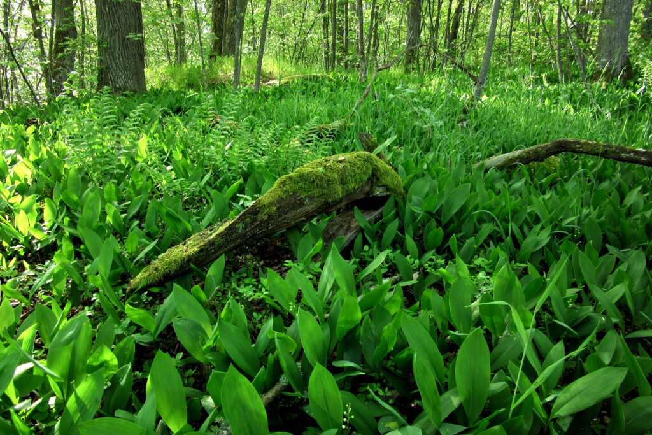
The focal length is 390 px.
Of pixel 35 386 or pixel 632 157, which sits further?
pixel 632 157

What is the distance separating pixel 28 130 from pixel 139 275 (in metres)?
3.59

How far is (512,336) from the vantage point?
1405mm

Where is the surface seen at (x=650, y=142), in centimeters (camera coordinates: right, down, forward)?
(343, -80, 414)

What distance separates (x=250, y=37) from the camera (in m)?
20.9

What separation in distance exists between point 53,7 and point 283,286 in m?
9.66

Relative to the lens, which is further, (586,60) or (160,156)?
(586,60)

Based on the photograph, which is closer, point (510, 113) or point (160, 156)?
point (160, 156)

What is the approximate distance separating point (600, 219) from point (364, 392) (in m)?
1.95

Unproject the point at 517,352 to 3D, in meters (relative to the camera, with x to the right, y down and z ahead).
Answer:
(0.66, 0.47, 1.35)

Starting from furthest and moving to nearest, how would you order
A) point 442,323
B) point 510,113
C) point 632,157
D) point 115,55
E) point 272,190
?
point 115,55
point 510,113
point 632,157
point 272,190
point 442,323

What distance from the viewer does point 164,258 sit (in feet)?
6.37

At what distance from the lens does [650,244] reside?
7.15ft

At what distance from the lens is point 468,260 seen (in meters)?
2.14

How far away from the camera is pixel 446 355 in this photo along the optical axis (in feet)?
4.85

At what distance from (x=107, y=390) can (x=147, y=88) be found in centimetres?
812

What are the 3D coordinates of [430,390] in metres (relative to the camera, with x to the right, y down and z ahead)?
(0.30, 0.50, 1.12)

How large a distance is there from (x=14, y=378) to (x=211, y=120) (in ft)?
10.4

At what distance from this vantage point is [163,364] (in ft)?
3.68

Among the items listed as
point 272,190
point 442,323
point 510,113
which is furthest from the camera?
point 510,113

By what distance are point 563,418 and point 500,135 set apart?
3539 mm

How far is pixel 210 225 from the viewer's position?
238cm

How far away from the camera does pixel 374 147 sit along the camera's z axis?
3291 millimetres
